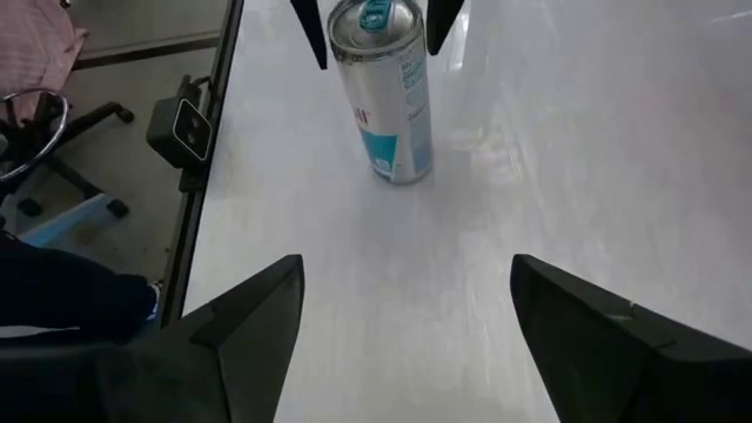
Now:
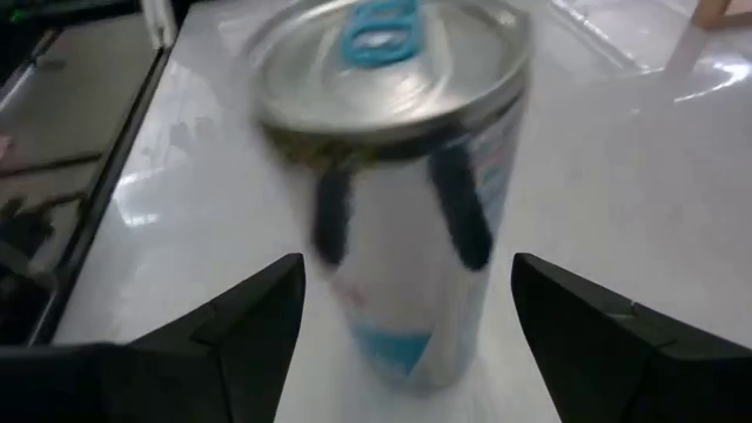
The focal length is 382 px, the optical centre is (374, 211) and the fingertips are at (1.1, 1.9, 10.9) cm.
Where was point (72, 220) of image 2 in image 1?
[207, 97]
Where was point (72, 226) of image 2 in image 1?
[207, 101]
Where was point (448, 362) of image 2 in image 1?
[409, 162]
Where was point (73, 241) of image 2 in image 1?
[210, 110]
